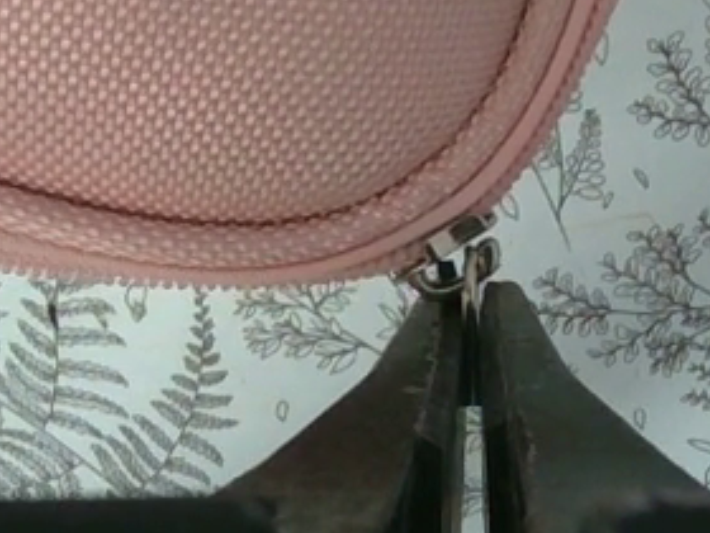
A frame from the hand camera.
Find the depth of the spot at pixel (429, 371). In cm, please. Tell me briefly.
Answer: Measured from the camera, the spot at pixel (429, 371) is 10.8 cm away.
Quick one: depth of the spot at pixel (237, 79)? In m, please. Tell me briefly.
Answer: From where the picture was taken, the spot at pixel (237, 79) is about 0.107 m away.
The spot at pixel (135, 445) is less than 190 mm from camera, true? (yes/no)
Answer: no
